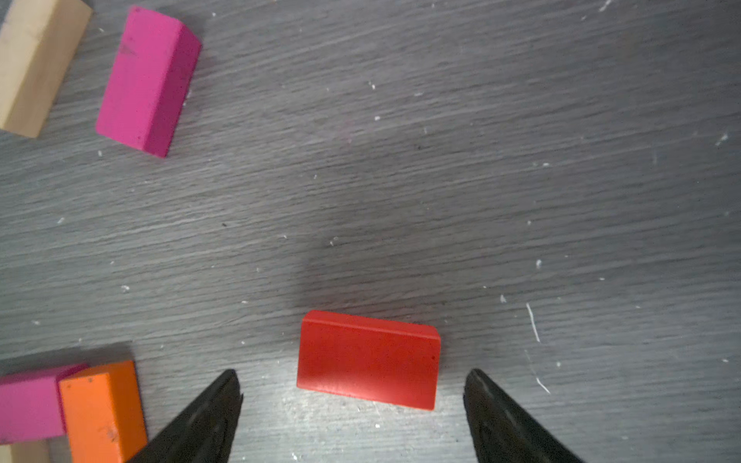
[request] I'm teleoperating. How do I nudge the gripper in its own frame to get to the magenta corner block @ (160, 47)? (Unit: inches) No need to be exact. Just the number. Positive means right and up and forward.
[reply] -4, +4, +3
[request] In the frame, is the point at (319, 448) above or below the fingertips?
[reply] below
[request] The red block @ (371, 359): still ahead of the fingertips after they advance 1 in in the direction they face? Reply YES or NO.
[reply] NO
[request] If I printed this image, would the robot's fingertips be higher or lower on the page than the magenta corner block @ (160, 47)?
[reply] lower
